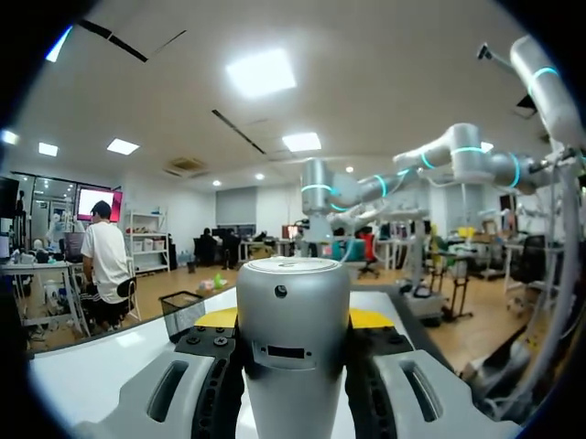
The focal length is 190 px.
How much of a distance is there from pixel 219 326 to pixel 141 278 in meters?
4.71

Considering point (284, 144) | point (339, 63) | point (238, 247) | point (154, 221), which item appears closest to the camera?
point (339, 63)

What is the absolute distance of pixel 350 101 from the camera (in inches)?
81.87

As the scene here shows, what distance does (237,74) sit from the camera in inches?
57.14

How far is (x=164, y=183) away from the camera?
4277mm

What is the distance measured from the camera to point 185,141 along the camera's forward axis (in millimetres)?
2768

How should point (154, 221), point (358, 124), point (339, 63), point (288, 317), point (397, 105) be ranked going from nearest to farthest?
point (288, 317)
point (339, 63)
point (397, 105)
point (358, 124)
point (154, 221)

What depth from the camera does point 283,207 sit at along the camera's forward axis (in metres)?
5.33

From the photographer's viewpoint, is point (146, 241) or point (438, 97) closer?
point (438, 97)

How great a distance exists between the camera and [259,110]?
2261 millimetres

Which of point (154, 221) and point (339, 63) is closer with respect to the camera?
point (339, 63)

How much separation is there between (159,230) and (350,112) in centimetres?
499.4

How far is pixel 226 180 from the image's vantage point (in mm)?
5040

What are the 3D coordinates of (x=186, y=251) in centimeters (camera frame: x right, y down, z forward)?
(-322.6, 74.0, 494.1)

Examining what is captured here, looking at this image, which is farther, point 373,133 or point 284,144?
point 284,144

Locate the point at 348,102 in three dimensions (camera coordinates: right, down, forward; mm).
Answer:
(666, -1625, 2112)

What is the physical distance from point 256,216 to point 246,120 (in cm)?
328.6

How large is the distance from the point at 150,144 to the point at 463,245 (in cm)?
668.8

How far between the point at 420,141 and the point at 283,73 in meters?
2.74

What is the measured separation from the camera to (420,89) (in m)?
1.53

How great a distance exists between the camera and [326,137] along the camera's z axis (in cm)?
312.5

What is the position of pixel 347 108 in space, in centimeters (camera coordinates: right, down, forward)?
(68.2, -162.0, 224.0)

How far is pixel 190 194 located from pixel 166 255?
2.00m
